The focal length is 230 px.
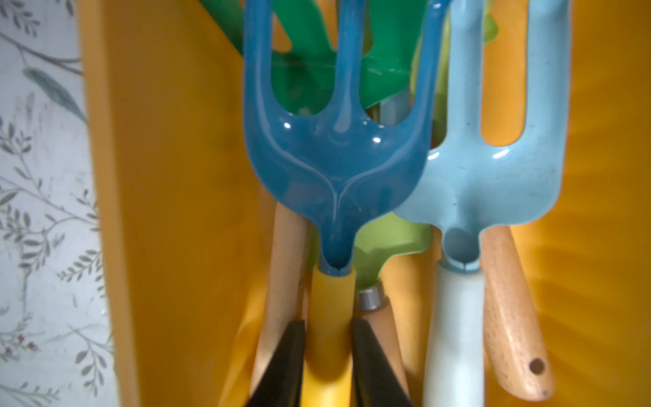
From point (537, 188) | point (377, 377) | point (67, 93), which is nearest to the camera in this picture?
point (377, 377)

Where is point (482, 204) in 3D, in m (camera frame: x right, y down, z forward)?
(0.066, 0.001, 0.095)

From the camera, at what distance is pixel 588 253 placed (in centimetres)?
9.4

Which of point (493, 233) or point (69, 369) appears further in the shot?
point (69, 369)

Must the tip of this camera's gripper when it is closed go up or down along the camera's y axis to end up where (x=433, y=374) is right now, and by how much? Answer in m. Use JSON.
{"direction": "down", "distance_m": 0.018}

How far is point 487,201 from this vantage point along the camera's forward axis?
0.310 ft

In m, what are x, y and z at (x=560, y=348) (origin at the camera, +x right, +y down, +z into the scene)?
(0.107, 0.062, 0.103)

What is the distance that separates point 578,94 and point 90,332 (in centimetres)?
25.9

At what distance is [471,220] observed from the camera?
0.097 m

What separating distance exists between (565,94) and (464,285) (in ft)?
0.245

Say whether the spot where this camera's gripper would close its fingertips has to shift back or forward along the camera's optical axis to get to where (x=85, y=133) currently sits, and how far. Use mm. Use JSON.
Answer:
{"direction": "forward", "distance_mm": 20}

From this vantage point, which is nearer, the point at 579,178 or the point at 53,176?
the point at 579,178

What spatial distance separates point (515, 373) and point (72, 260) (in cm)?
22.1

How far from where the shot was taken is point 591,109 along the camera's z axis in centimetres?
9.2

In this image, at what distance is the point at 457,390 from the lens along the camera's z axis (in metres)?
0.092

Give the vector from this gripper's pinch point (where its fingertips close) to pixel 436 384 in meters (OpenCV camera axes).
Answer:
(0.047, 0.021, 0.000)

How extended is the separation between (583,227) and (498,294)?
43 mm

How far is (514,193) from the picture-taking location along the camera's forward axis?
0.298 ft

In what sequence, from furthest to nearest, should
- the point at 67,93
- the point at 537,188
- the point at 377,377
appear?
the point at 67,93
the point at 537,188
the point at 377,377

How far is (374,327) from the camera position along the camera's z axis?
0.106 metres

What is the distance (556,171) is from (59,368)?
25.3 cm

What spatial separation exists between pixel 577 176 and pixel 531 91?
0.138 ft

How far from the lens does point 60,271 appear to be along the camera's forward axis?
0.120 meters

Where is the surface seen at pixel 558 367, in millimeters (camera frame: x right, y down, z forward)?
(107, 70, 104)

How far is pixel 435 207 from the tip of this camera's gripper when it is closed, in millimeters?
69

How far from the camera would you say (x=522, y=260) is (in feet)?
0.378
